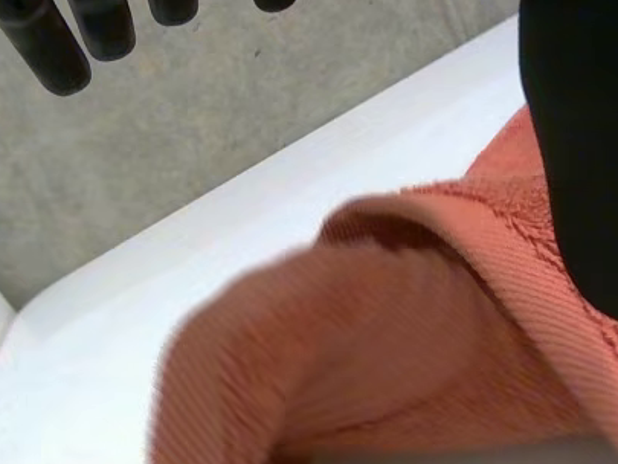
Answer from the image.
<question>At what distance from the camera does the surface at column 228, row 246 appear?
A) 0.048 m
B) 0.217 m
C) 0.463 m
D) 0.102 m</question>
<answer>C</answer>
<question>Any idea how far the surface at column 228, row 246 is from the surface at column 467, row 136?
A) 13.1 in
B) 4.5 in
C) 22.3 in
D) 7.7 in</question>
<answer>D</answer>
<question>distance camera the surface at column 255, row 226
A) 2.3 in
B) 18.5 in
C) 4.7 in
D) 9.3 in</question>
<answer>B</answer>
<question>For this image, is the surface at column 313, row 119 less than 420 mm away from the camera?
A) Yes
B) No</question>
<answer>B</answer>
